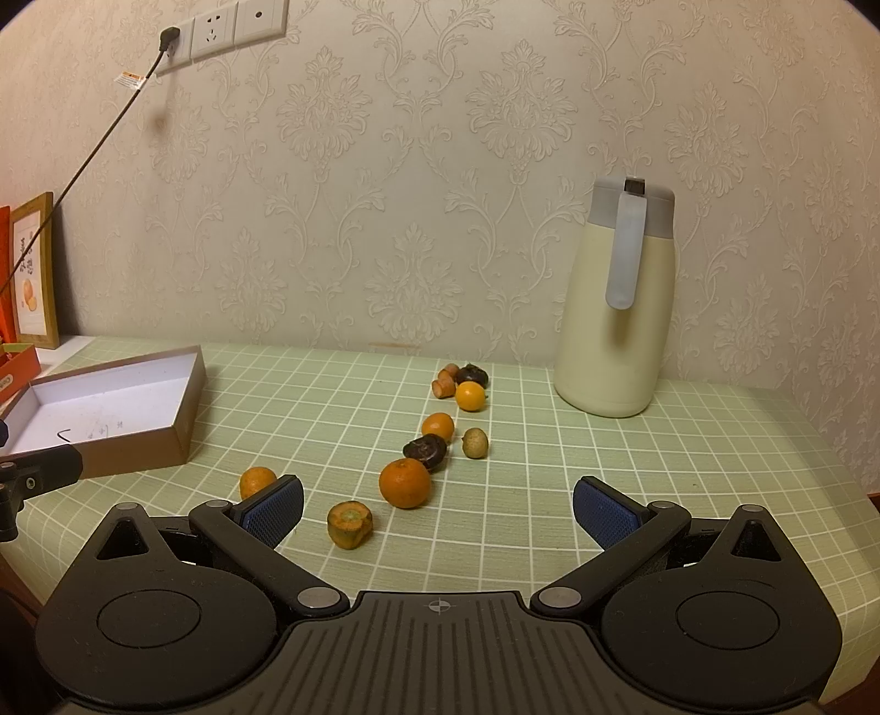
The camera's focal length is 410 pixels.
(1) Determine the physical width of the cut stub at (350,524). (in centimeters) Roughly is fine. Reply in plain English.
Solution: The cut stub at (350,524) has a width of 4 centimeters.
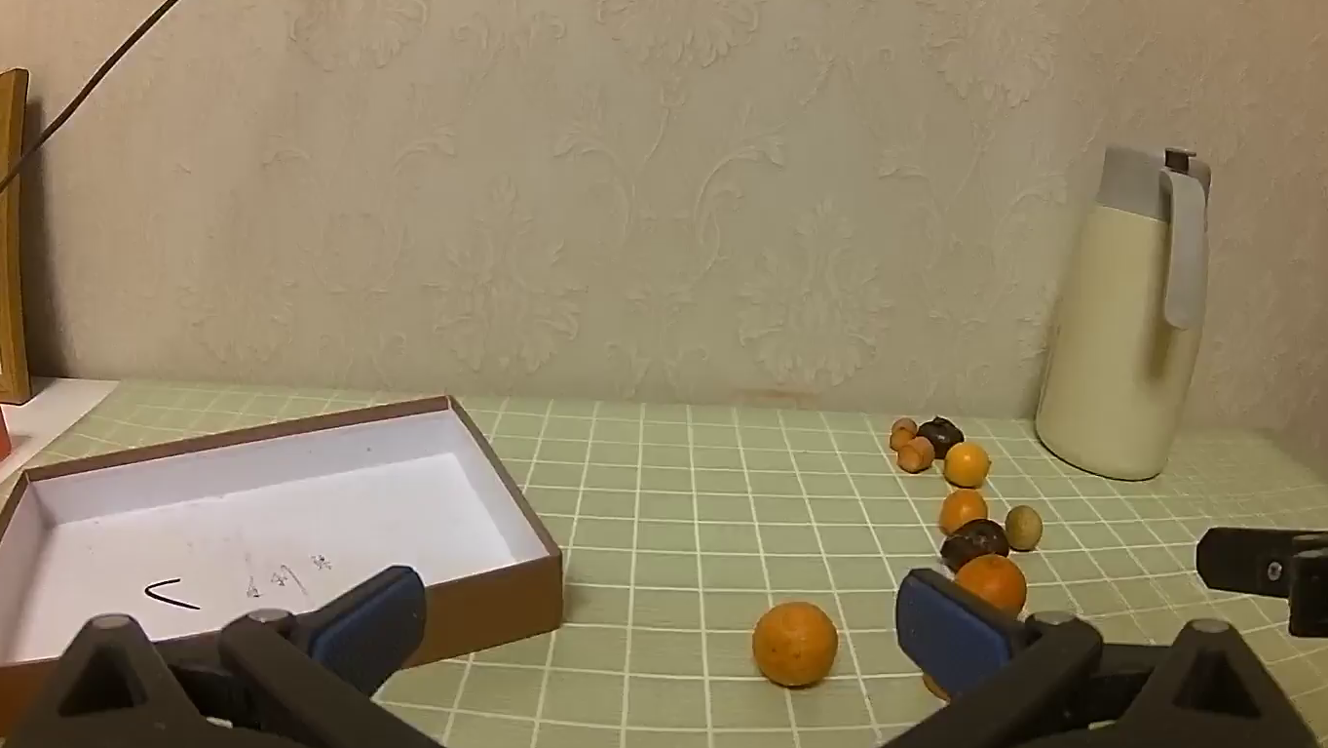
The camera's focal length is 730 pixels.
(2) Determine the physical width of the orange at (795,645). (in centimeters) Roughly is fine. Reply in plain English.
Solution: The orange at (795,645) has a width of 4 centimeters.
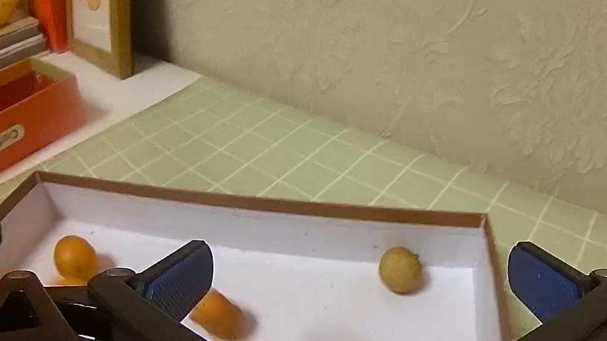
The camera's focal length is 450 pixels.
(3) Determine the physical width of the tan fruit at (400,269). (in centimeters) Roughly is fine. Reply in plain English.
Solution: The tan fruit at (400,269) has a width of 3 centimeters.
